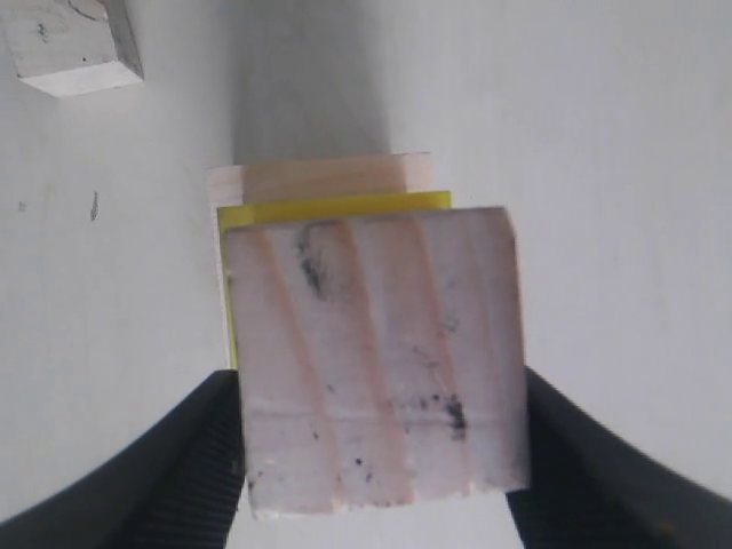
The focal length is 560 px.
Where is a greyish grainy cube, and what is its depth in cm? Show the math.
Position in the image: (378, 360)
Opposite edges: (366, 216), (389, 506)
Size in pixels = √((389 − 366)² + (506 − 216)²) = 291 px
Real size ≈ 5.2 cm
Distance = focal length × real size / size in pixels = 560 × 5.2 / 291 = 10.0 cm
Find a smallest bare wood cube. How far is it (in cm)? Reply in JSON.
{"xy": [68, 44], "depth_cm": 24.1}
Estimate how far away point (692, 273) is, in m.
0.319
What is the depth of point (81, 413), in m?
0.284
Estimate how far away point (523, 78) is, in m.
0.303
